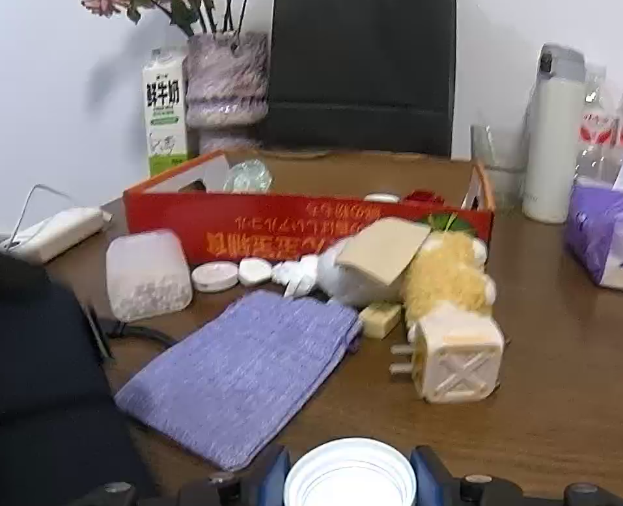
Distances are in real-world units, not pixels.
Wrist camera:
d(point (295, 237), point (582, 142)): 44.8cm
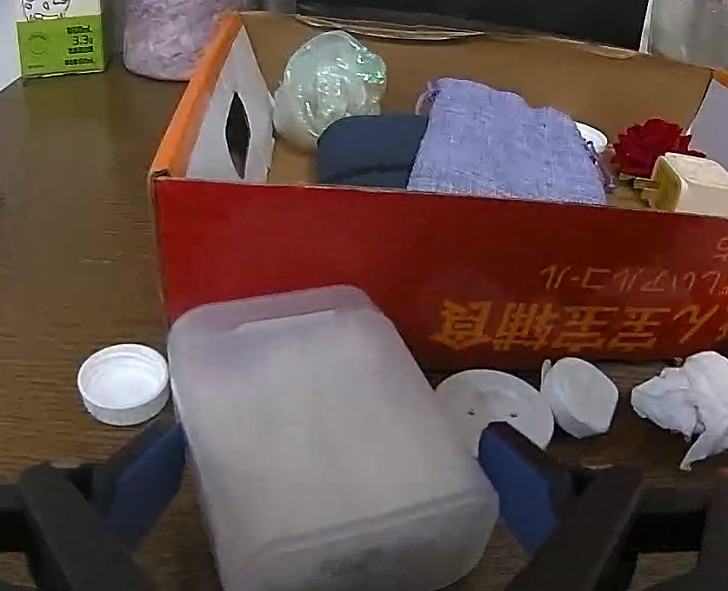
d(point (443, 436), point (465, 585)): 4.7cm
